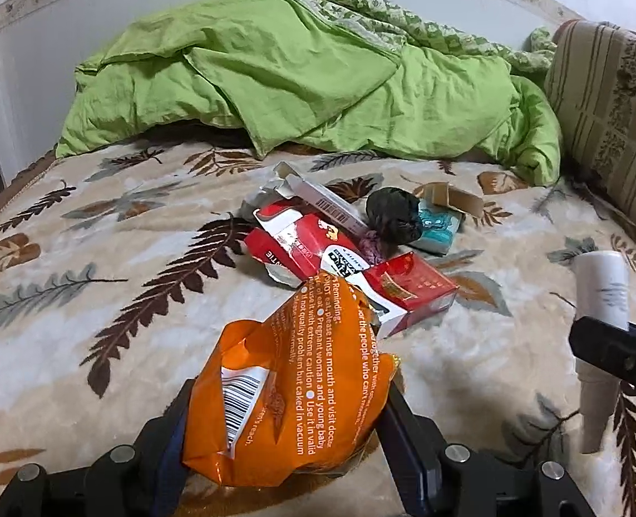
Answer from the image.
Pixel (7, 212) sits 38 cm from the camera.
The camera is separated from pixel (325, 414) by 9 cm.
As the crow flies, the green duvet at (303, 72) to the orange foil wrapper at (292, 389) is 56 cm.
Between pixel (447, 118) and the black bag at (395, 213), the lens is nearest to the black bag at (395, 213).
